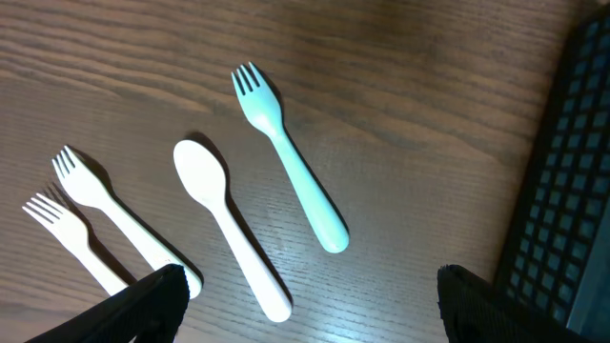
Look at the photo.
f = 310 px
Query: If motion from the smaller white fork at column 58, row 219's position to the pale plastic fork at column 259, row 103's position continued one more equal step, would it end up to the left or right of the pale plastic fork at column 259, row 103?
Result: right
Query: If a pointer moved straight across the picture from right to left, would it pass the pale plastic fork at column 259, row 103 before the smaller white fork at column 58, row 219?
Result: yes
